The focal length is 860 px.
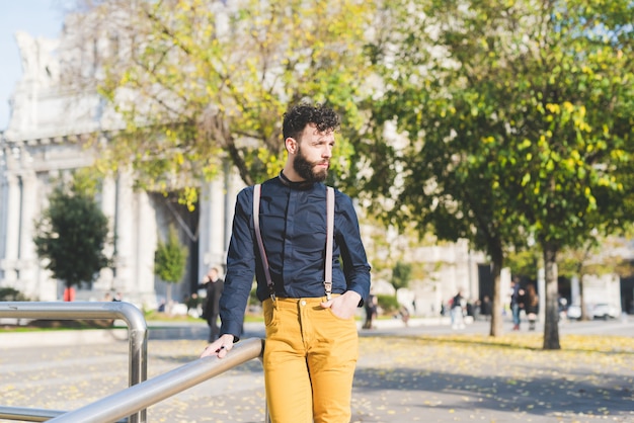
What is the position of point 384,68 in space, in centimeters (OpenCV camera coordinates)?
(162, -344, 2066)

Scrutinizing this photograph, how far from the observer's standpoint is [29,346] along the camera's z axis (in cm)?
2205

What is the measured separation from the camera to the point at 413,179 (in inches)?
862

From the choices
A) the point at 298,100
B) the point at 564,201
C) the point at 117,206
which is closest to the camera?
the point at 564,201

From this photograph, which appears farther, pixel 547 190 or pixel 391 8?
pixel 391 8

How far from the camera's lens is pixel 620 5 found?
17406 mm

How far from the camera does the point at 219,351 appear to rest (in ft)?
9.94

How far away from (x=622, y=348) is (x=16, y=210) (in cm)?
6339

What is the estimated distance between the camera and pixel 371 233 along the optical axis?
41250 mm

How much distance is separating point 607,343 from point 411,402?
14.6 metres

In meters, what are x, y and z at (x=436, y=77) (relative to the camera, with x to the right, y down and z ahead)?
(2.84, -3.21, 20.58)

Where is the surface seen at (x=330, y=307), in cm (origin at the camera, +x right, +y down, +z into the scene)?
(6, 40, 361)

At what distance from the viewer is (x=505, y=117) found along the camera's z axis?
1811cm

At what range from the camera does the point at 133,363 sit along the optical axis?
11.1 feet

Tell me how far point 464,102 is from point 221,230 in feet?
159

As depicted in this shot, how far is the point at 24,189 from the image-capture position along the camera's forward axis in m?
73.7

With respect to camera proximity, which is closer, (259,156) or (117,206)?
(259,156)

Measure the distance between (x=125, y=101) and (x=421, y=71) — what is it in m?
7.83

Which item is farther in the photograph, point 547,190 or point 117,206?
point 117,206

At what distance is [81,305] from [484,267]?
68.6m

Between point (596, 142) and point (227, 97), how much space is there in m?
8.28

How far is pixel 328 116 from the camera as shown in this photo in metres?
3.70

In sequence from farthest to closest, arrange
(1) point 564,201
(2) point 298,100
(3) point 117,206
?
(3) point 117,206 → (2) point 298,100 → (1) point 564,201
